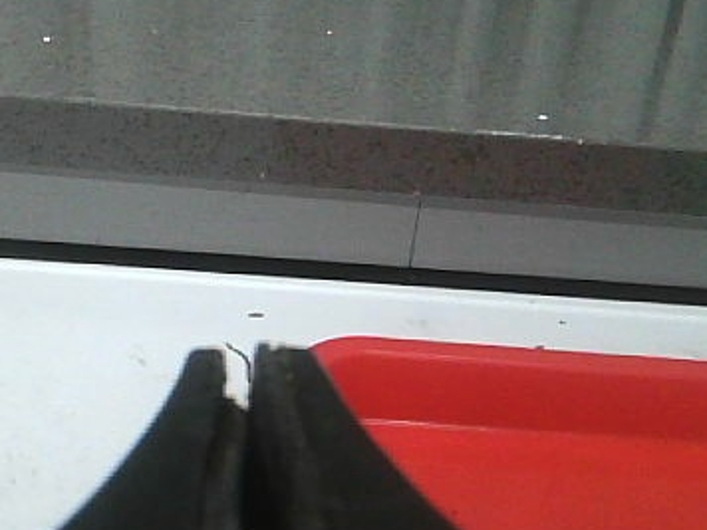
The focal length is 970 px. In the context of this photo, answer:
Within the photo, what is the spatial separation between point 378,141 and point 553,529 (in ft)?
0.710

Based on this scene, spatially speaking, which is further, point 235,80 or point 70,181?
point 235,80

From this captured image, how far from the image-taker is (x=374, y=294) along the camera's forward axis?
1.805ft

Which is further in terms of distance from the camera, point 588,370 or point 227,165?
point 227,165

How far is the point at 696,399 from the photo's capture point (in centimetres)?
45.2

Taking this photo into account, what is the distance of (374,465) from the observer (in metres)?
0.092

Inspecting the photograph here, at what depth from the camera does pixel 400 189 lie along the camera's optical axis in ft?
1.753

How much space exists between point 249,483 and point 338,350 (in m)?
0.322

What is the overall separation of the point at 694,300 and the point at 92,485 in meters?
0.372

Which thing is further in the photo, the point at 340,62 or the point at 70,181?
the point at 340,62

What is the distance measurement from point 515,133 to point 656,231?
10.3 cm

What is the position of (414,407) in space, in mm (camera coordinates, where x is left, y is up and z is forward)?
(-26, -63, 441)

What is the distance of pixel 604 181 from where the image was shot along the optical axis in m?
0.540

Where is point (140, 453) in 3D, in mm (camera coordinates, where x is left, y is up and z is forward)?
(21, -18, 94)

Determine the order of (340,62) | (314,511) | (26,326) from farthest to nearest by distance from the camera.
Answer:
1. (340,62)
2. (26,326)
3. (314,511)

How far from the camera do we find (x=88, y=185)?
0.521 meters

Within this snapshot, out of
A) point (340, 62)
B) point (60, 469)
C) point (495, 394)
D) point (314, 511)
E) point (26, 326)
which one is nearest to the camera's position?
point (314, 511)

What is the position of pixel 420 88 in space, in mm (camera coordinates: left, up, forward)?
(-40, 106, 582)

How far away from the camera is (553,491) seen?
0.414 meters

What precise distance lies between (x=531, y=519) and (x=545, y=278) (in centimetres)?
20.7

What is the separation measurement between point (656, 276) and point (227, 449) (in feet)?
1.690

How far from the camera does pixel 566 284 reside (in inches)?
22.92

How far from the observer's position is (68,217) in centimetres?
53.1
